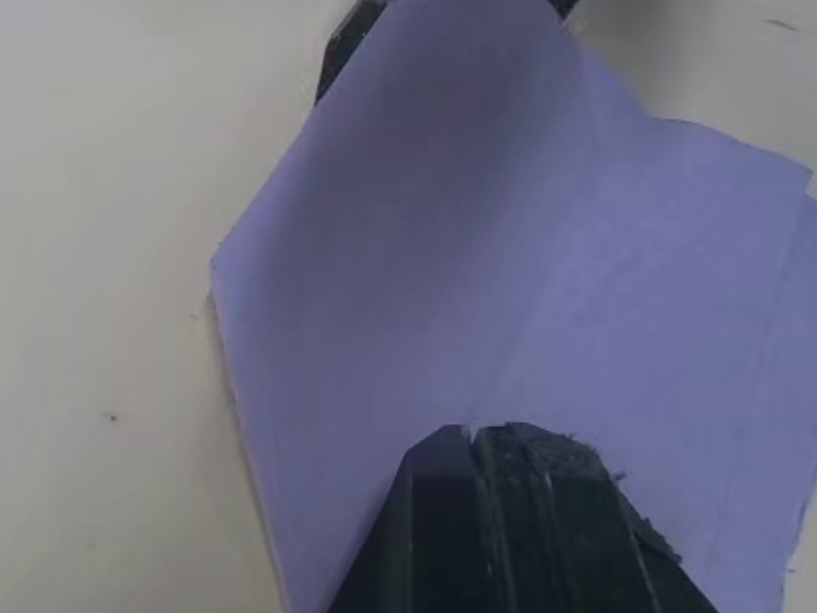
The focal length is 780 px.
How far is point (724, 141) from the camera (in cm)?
13.2
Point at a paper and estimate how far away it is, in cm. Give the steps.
Pixel: (478, 245)
Endpoints: (249, 208), (784, 564)
Size in pixels = sqrt((784 - 249)**2 + (564 - 208)**2) = 643 px
Real size ~ 8.3 cm
Distance from the camera = focal length * real size / size in pixels = 780 * 8.3 / 643 = 10.1 cm
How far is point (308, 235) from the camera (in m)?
0.10
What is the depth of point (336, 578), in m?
0.09
